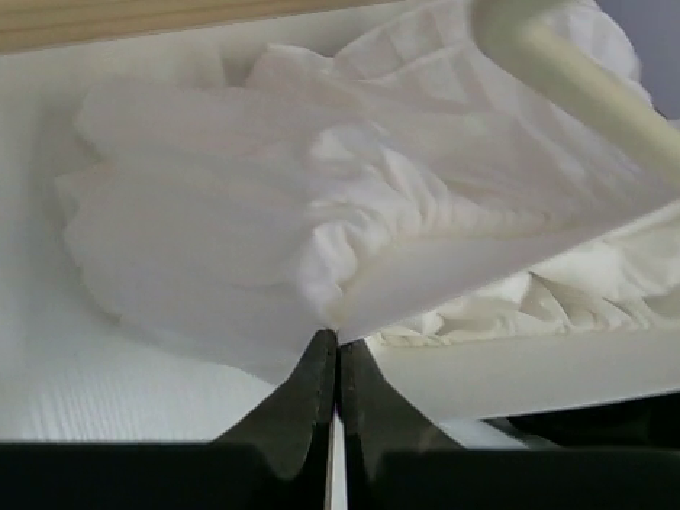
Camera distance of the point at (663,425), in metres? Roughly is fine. 0.28 m
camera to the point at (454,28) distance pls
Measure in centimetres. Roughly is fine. 36 cm
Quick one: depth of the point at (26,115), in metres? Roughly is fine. 0.28 m
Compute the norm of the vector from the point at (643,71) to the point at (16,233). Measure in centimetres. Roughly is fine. 80 cm
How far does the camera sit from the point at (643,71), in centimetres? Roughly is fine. 77 cm
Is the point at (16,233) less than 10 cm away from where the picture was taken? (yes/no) no
